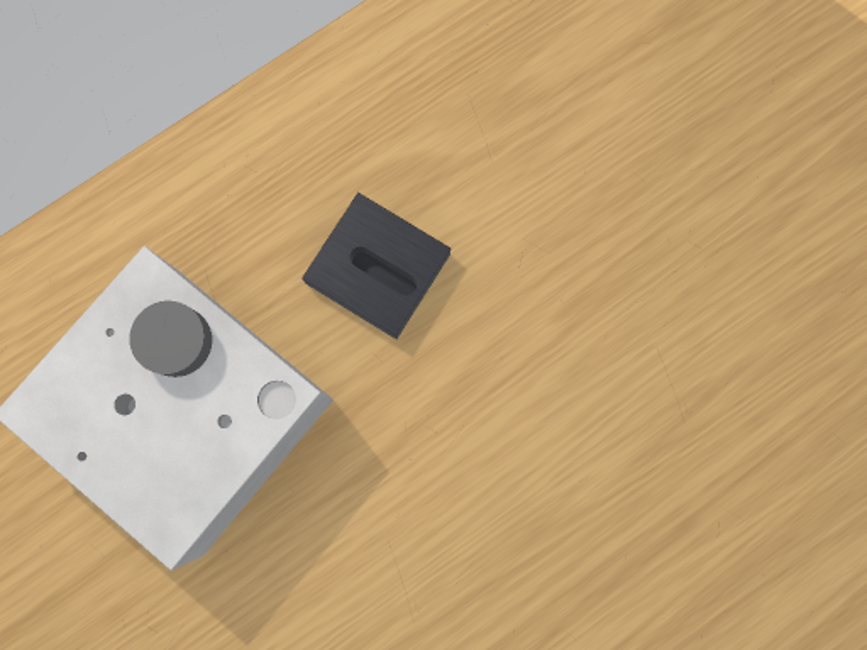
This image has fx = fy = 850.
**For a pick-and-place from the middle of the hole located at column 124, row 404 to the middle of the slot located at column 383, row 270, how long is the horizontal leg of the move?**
Approximately 18.3 centimeters.

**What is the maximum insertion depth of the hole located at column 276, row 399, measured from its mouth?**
Approximately 0.5 centimeters.

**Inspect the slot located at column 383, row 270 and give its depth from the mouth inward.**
Approximately 1.9 centimeters.

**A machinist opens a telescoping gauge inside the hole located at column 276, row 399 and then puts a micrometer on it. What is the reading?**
Approximately 2.4 centimeters.

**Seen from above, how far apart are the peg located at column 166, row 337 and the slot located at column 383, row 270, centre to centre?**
Approximately 13.7 centimeters.

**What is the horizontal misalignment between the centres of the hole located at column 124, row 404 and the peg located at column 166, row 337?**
Approximately 4.9 centimeters.

